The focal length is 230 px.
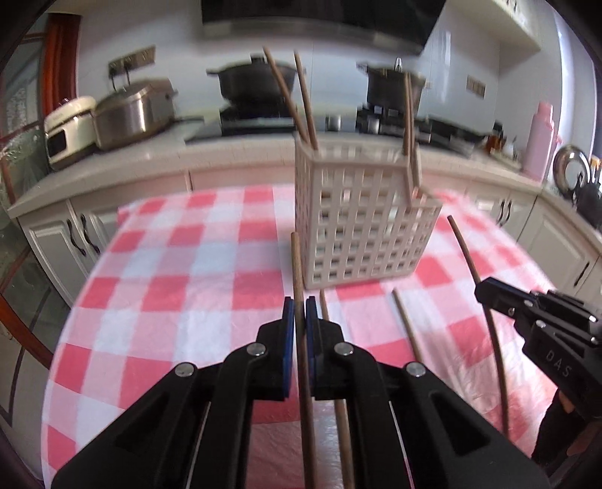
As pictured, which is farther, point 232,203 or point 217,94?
point 217,94

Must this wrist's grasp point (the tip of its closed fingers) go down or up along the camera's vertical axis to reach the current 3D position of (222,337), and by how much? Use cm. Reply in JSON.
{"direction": "down", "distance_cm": 5.0}

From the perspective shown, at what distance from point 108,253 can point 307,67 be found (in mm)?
962

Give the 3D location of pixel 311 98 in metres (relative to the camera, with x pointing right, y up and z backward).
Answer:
(0.048, 0.640, -0.849)

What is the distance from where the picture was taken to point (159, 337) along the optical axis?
0.191 meters

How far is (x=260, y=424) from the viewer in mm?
139

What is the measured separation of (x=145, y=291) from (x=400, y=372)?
28.0cm

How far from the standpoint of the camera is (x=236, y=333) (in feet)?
0.674

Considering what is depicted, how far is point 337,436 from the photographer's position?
132 millimetres

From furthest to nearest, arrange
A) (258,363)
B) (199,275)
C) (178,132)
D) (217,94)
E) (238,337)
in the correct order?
(217,94)
(178,132)
(199,275)
(238,337)
(258,363)

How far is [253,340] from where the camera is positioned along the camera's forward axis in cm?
20.2

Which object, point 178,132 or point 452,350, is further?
point 178,132

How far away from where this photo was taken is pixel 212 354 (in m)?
0.185

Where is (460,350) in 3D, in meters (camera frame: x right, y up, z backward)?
(0.170, -0.108, -0.185)

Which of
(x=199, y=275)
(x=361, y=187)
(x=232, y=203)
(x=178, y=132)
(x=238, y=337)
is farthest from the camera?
(x=178, y=132)

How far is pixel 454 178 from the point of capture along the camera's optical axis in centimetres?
51.1

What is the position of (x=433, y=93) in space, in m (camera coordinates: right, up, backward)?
(0.687, 0.798, -0.858)

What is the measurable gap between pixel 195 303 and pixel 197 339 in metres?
0.046

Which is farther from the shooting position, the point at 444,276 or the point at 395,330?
the point at 444,276

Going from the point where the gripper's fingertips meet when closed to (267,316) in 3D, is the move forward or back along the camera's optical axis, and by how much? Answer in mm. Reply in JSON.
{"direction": "forward", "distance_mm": 93}

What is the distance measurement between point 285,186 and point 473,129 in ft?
4.413

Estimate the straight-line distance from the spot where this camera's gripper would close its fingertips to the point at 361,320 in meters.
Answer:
0.117

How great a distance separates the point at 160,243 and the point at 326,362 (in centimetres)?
33.0

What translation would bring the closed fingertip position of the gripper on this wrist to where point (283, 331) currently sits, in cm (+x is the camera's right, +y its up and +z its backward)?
(-0.6, 0.1, 4.0)

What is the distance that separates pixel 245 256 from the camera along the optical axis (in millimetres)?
295

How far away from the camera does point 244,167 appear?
427 millimetres

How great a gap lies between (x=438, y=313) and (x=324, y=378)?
0.731 ft
